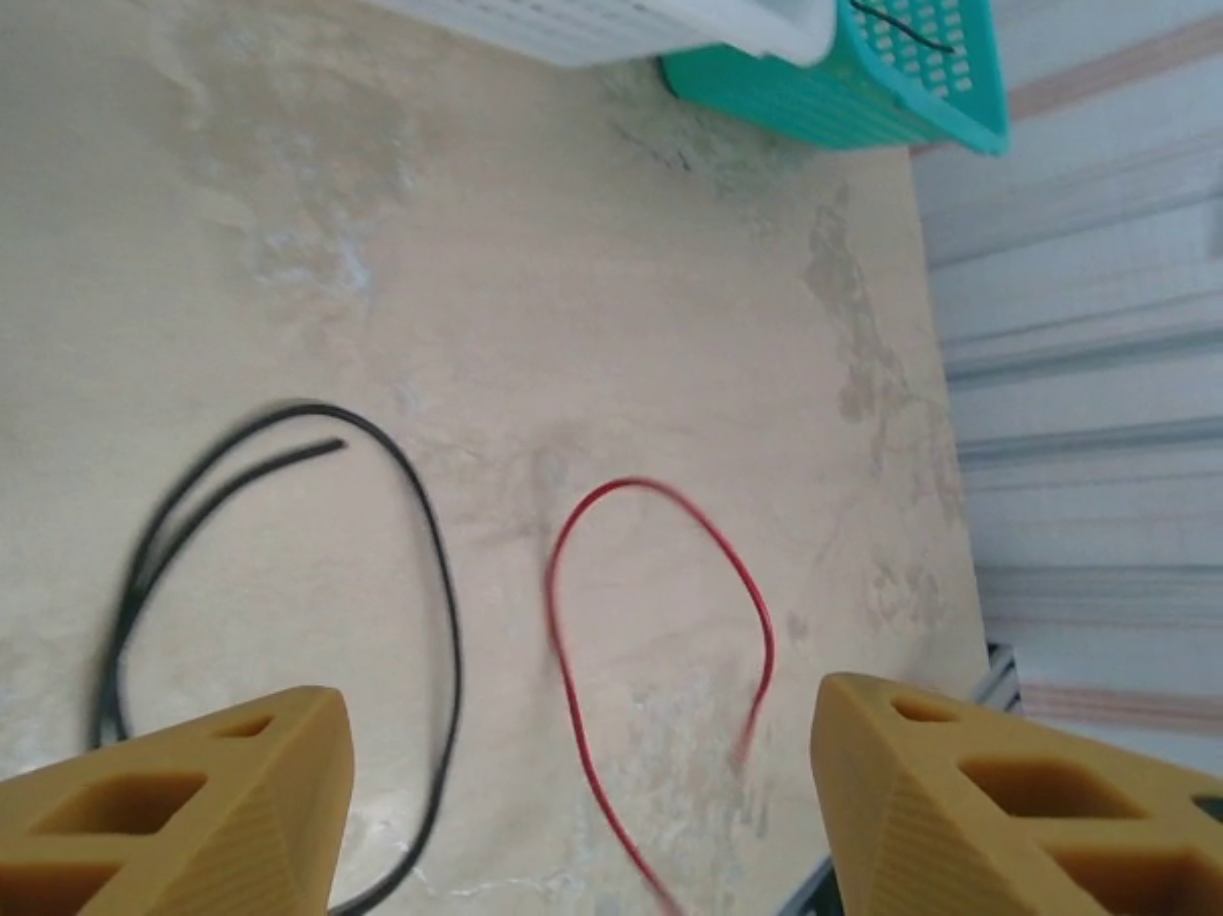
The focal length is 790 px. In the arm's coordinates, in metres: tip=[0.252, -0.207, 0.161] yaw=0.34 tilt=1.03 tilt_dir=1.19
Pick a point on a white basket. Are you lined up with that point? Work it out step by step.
White basket: at (560, 5)
Going straight down, the gripper lands at: (128, 664)
Error right in the picture: about 0.078 m
Error up in the picture: about 0.202 m
Picture right, in the arm's axes = (cos(yaw), sin(yaw)) = (cos(0.34), sin(0.34)) = (0.943, 0.333)
Picture up, in the arm's axes = (-sin(yaw), cos(yaw)) = (-0.333, 0.943)
Move = error right * picture right + error up * picture up = 0.078 * (0.943, 0.333) + 0.202 * (-0.333, 0.943) = (0.006, 0.216) m
Goal = tip + move = (0.252, -0.207) + (0.006, 0.216) = (0.258, 0.009) m
Distance to move = sqrt(0.006^2 + 0.216^2) = 0.216 m
Lined up (within 0.02 m)? 0.216 >= 0.02, so no
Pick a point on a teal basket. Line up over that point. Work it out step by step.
Teal basket: at (884, 87)
Going straight down, the gripper lands at: (128, 664)
Error right in the picture: about 0.228 m
Error up in the picture: about 0.233 m
Picture right, in the arm's axes = (cos(yaw), sin(yaw)) = (cos(0.34), sin(0.34)) = (0.943, 0.333)
Picture up, in the arm's axes = (-sin(yaw), cos(yaw)) = (-0.333, 0.943)
Move = error right * picture right + error up * picture up = 0.228 * (0.943, 0.333) + 0.233 * (-0.333, 0.943) = (0.137, 0.296) m
Goal = tip + move = (0.252, -0.207) + (0.137, 0.296) = (0.389, 0.089) m
Distance to move = sqrt(0.137^2 + 0.296^2) = 0.326 m
Already lined up (within 0.02 m)? 0.326 >= 0.02, so no
